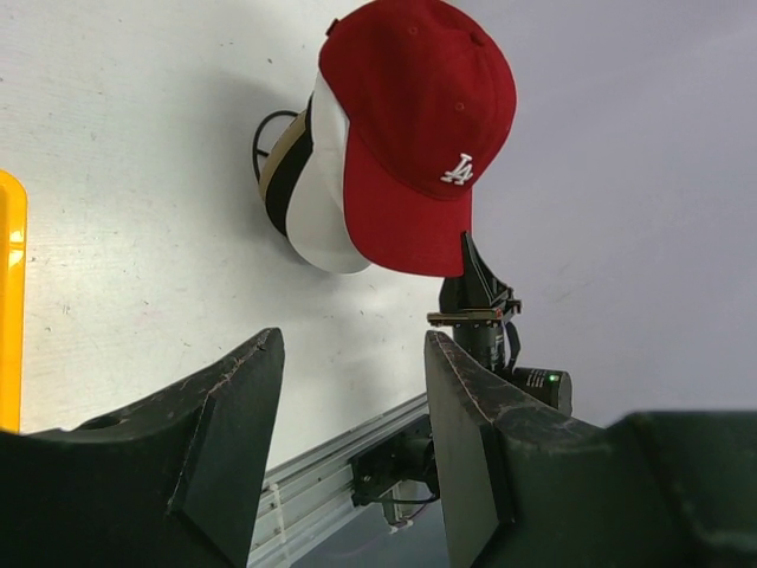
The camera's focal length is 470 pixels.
Query: Fingertips to the red hat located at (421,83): how far (inches)? Round it. Format: JSON
Result: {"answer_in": 12}
